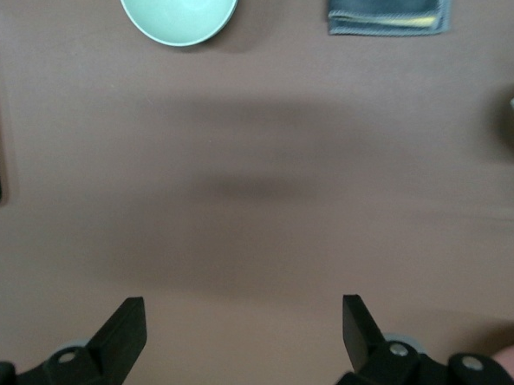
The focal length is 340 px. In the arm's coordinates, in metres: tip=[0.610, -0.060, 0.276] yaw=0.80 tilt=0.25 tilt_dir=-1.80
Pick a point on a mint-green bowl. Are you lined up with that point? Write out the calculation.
Mint-green bowl: pixel (179, 7)
Where the gripper would land: (302, 173)
Offset right in the image ≈ -0.146 m
Offset up in the image ≈ 0.199 m
Image right, in the arm's axes = (cos(yaw), sin(yaw)) = (cos(0.80), sin(0.80)) = (0.697, 0.717)
Image up, in the arm's axes = (-sin(yaw), cos(yaw)) = (-0.717, 0.697)
Move = offset right * image right + offset up * image up = -0.146 * (0.697, 0.717) + 0.199 * (-0.717, 0.697) = (-0.244, 0.034) m
Target = tip + move = (0.610, -0.060) + (-0.244, 0.034) = (0.366, -0.026) m
Length of the move = sqrt((-0.244)^2 + 0.034^2) = 0.246 m
Lined up (within 0.02 m)? 0.246 >= 0.02, so no
